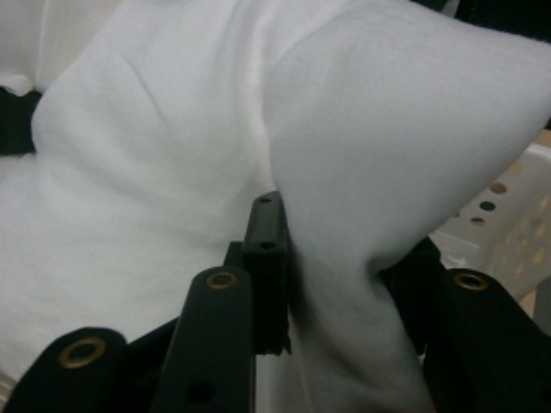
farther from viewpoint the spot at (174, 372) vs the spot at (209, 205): The spot at (209, 205)
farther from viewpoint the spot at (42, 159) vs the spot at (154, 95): The spot at (42, 159)
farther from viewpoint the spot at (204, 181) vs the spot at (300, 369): The spot at (204, 181)
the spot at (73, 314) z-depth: 5 inches
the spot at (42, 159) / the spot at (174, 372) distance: 5 inches
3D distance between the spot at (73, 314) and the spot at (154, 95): 3 inches
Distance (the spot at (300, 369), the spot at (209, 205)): 2 inches
